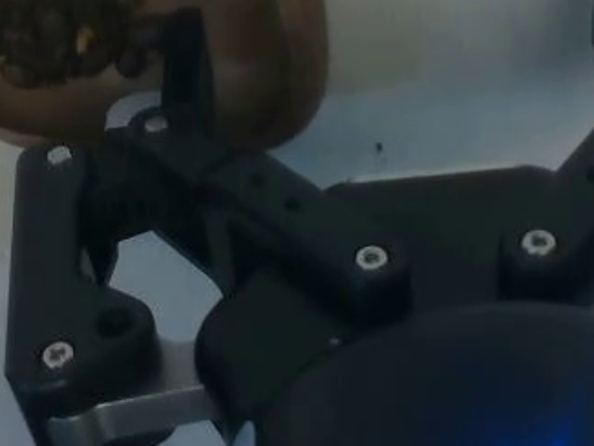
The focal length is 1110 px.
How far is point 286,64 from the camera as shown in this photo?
254 mm

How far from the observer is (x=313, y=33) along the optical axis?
24.2cm

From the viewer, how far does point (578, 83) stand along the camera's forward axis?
0.899 ft

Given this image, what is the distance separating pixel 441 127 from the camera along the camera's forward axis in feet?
0.929

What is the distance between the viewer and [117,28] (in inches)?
10.06

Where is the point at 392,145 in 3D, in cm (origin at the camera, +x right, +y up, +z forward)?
(2.5, 2.0, 28.7)

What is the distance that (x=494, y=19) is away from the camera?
0.262 m

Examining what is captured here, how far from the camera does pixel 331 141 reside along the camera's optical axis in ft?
0.940

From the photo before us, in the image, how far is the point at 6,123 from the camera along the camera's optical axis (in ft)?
0.863

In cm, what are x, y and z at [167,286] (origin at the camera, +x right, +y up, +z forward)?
(-3.8, -1.8, 32.4)

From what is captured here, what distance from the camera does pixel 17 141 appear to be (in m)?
0.271
